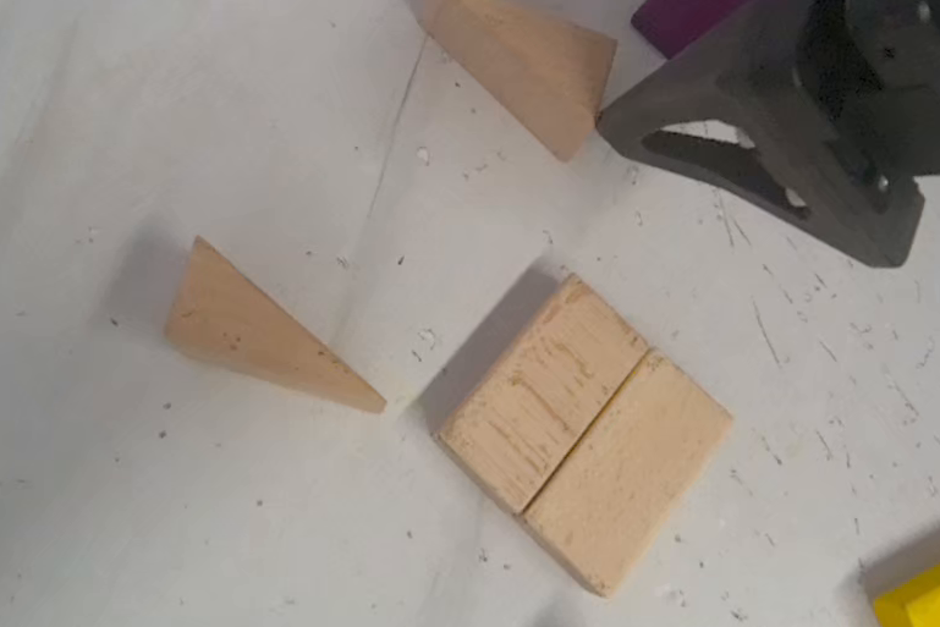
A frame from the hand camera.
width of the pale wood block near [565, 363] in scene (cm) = 3
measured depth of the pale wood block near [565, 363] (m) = 0.23
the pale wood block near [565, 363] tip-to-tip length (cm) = 6
